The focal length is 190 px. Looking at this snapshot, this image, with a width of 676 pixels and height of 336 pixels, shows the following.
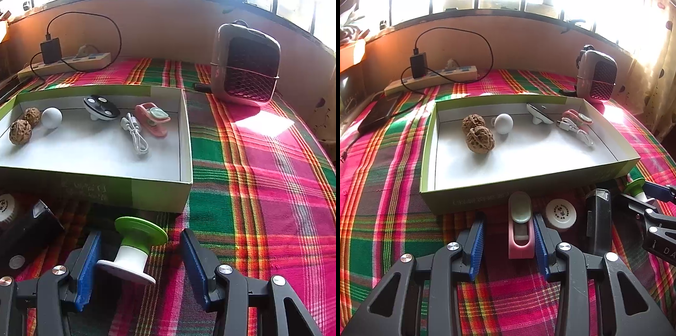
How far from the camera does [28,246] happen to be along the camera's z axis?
0.286 feet

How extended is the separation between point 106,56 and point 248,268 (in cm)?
47.2

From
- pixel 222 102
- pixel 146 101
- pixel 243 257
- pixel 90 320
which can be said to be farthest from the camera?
pixel 222 102

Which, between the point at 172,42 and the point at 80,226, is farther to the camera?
the point at 172,42

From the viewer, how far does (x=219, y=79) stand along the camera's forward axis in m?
0.26

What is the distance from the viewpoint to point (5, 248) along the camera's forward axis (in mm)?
75

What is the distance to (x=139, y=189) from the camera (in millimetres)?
118

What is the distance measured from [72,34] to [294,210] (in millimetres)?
629

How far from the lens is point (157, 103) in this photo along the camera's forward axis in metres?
0.23

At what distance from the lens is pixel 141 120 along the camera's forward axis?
205mm

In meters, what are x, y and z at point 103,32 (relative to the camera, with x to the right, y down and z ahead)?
(-0.159, -0.382, 0.406)

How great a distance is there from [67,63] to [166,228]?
43.1cm

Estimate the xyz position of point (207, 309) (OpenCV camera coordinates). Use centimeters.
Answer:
(1.9, 5.7, 6.1)

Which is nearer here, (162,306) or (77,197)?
(162,306)

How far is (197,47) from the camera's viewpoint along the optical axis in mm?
433

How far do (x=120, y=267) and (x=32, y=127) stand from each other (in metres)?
0.21

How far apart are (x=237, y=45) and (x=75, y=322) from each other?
345mm

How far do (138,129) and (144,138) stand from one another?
0.040 ft

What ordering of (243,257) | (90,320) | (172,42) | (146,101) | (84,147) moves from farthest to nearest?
(172,42) → (146,101) → (84,147) → (243,257) → (90,320)

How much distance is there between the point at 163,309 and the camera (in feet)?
0.30

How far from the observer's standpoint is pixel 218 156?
19.3 cm

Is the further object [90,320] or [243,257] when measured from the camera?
[243,257]

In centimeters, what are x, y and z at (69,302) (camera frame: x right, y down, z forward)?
(-3.6, 5.1, 5.2)
